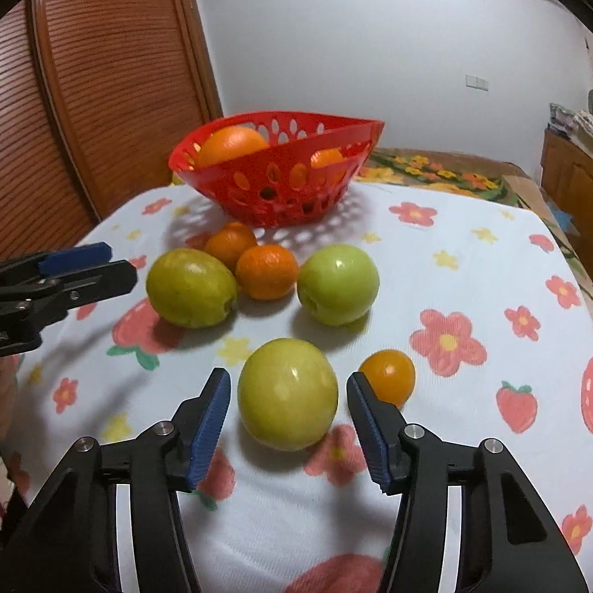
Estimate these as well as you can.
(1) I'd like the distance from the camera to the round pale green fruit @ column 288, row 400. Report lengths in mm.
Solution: 107 mm
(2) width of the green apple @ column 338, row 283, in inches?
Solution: 2.0 in
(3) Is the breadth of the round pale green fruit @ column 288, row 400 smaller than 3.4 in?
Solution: yes
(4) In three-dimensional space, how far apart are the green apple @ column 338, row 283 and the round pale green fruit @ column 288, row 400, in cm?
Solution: 7.6 cm
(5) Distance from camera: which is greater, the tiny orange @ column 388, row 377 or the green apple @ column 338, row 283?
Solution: the green apple
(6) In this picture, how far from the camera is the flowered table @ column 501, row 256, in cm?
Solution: 21.2 cm
